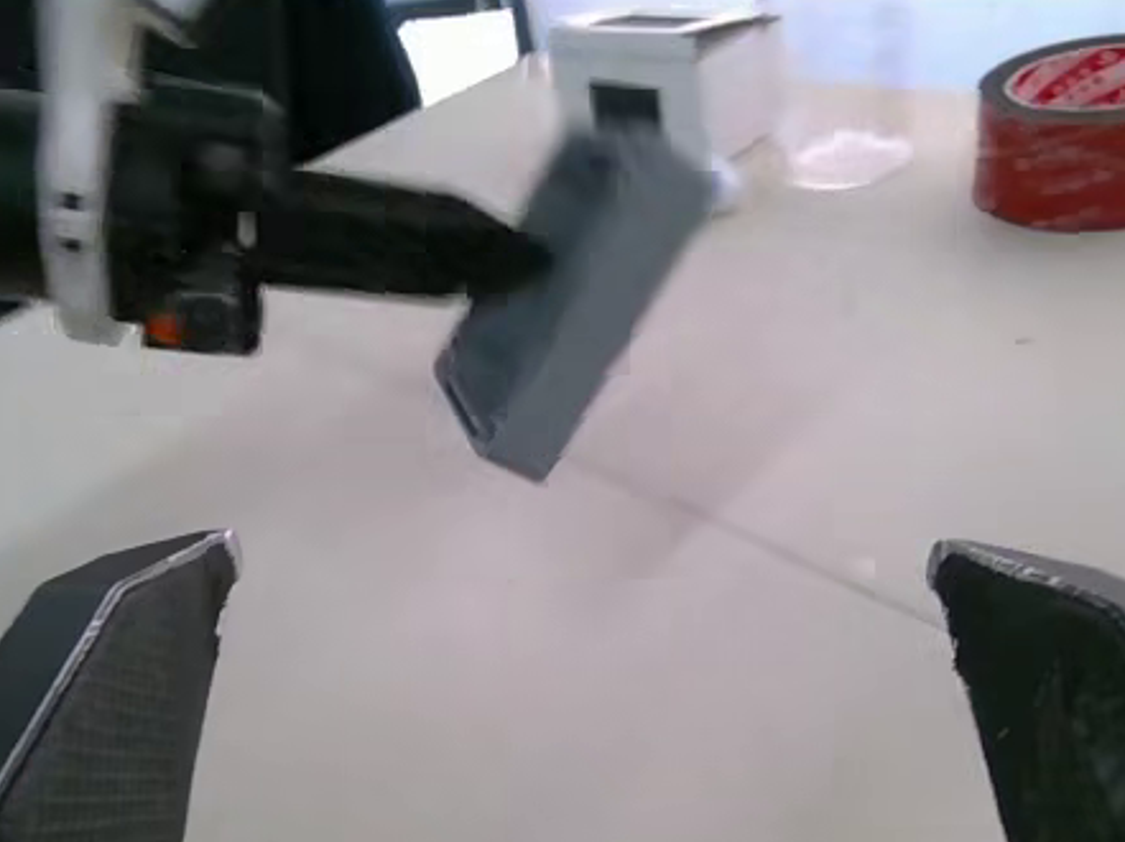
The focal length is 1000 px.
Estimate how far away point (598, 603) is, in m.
0.331
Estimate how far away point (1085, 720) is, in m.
0.076
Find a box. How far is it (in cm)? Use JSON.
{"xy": [697, 77], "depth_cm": 54.5}
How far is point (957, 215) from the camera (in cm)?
49.7
